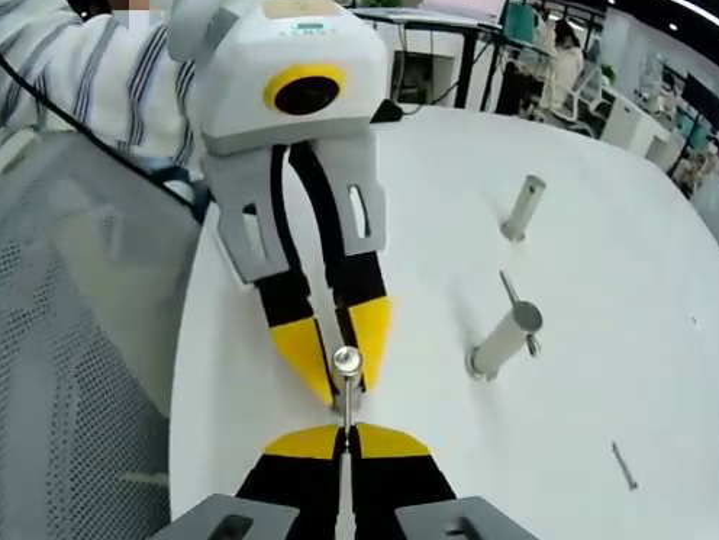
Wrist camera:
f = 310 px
1. More than 10 centimeters between the camera and pixel (471, 415)? Yes or no?
Yes
2. Quick one: depth of pixel (452, 247)? Use centimeters.
Roughly 25.8 centimeters
3. I'd like the distance from the camera to pixel (360, 295). Use centimeters.
Roughly 14.1 centimeters
